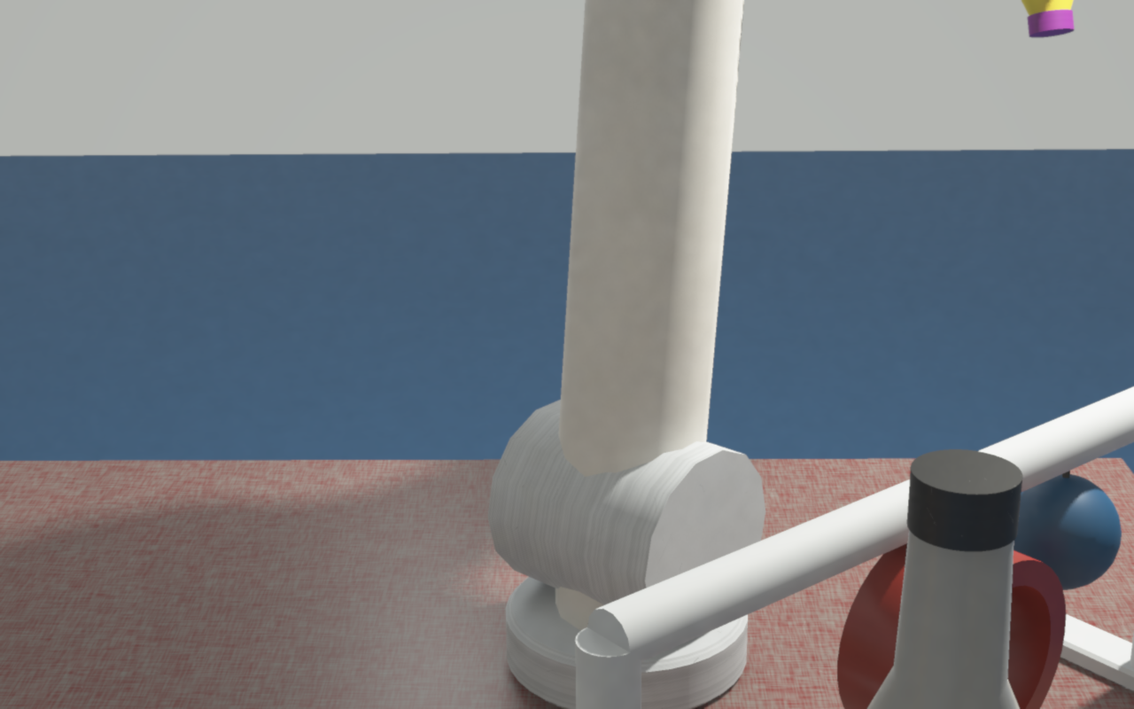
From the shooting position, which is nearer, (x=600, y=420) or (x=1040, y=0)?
(x=600, y=420)

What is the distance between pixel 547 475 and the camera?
34.86 inches

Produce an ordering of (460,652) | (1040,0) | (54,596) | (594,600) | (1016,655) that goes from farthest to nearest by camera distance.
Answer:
1. (1040,0)
2. (54,596)
3. (460,652)
4. (594,600)
5. (1016,655)

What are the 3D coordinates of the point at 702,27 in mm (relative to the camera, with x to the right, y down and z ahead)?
(66, -160, 804)

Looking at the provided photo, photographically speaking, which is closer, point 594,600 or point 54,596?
point 594,600

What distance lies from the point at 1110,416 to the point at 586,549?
0.890 feet

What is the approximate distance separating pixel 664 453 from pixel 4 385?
2604 millimetres

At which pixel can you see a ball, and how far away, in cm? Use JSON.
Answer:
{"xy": [1069, 529], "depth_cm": 77.3}

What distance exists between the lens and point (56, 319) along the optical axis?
3.570 meters

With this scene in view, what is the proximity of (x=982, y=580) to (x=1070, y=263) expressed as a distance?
3.610 meters

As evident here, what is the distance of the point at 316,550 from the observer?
1071 millimetres

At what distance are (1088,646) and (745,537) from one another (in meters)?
0.207

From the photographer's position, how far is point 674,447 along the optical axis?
86.4 centimetres

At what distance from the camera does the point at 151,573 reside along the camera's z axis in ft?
3.423

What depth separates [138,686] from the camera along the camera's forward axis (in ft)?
3.009

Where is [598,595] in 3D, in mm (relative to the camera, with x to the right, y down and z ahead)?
(17, 128, 875)

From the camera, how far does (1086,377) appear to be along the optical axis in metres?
3.175

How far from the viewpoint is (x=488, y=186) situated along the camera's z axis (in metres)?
4.629
